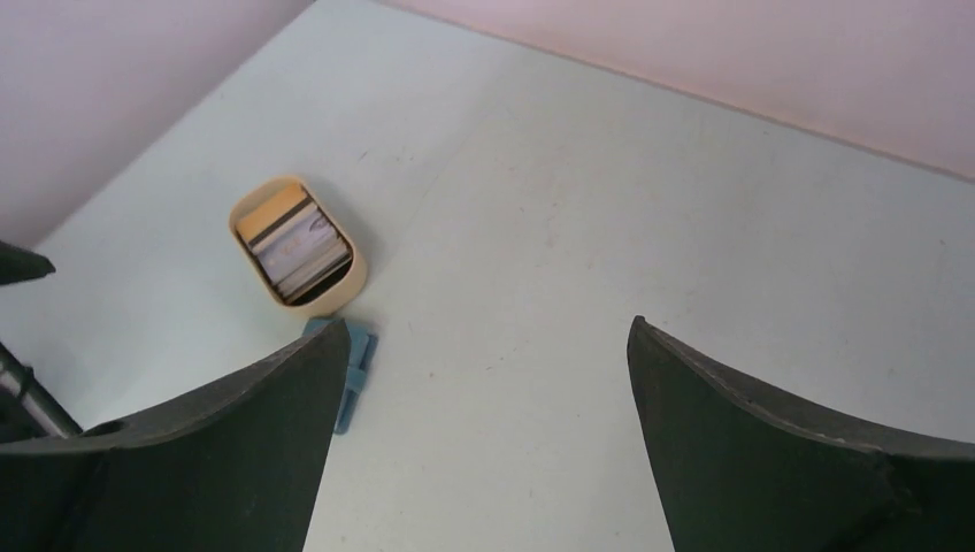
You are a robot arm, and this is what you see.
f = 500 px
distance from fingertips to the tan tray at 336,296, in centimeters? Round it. 40 centimeters
